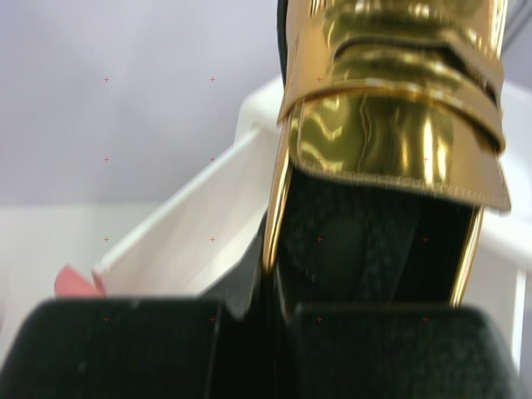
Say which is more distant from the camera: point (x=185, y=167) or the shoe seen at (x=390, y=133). point (x=185, y=167)
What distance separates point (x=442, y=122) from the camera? approximately 0.092 metres
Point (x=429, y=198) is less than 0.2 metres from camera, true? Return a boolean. true
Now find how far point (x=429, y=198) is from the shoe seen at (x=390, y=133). approximately 0.060 metres
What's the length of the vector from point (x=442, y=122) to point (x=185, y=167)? approximately 0.694 metres
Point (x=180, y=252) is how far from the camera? approximately 0.317 metres
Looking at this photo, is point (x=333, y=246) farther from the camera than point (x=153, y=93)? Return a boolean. false
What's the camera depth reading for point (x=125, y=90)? approximately 0.569 metres
